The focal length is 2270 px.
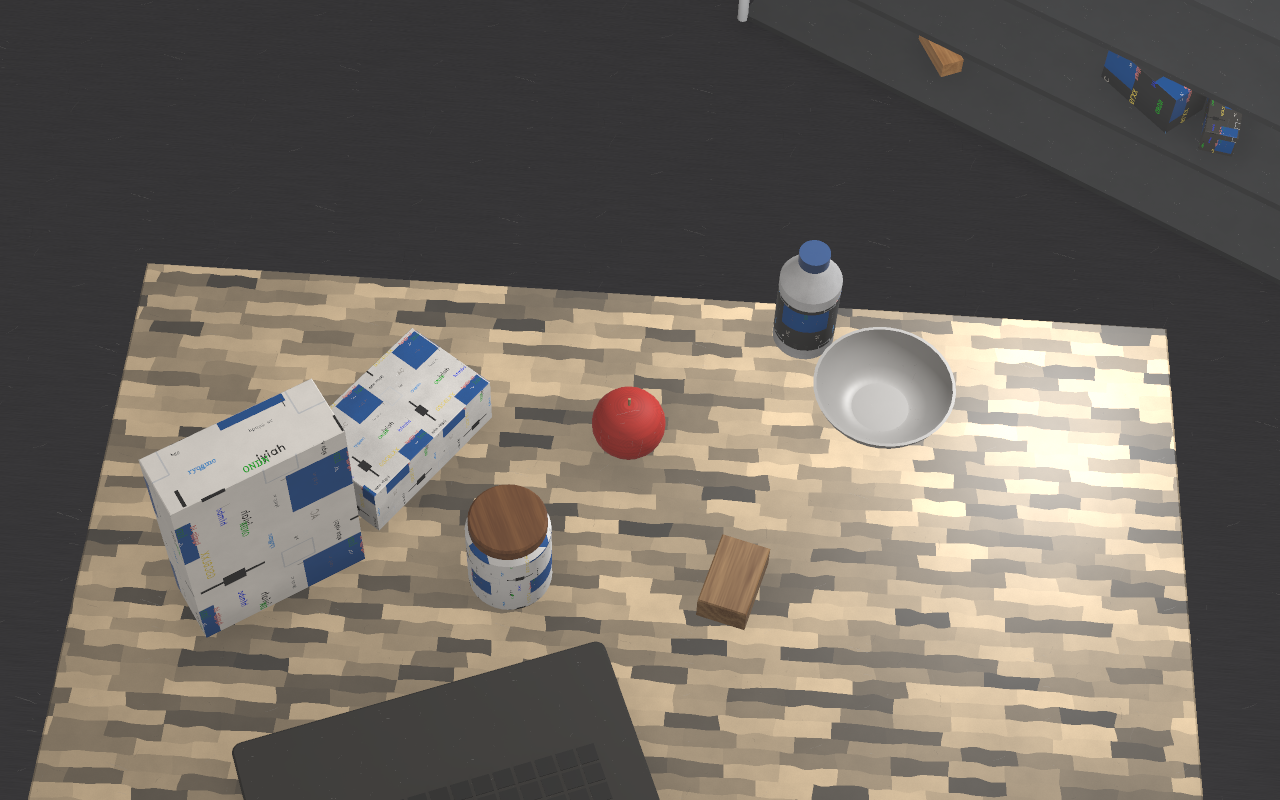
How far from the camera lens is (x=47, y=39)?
3.224 metres

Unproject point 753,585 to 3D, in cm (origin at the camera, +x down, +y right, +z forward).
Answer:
(16.8, 10.3, 205.5)

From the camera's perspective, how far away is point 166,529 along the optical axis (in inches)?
76.23

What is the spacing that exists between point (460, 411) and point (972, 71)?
136.5 centimetres

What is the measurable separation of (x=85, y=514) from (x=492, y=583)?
95.7cm

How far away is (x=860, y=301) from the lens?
3.010 metres

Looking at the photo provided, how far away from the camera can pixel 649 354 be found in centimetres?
222.6

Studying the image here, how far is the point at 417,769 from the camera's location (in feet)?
6.462

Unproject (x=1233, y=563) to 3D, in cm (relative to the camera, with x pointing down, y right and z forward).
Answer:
(20.2, 73.3, 280.8)

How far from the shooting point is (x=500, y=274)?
3.020 metres

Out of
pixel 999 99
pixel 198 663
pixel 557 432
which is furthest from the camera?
pixel 999 99

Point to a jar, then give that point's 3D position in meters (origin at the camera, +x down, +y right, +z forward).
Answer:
(508, 547), at (0.129, -0.115, 1.983)

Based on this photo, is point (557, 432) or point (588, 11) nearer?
point (557, 432)

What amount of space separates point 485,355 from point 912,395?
417mm

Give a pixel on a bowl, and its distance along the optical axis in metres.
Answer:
[884,387], 2.206 metres

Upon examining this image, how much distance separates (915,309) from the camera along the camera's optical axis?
300.6cm

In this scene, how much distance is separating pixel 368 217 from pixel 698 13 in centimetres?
58.8

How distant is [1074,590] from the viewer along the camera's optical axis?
6.872 feet

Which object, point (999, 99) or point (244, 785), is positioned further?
point (999, 99)
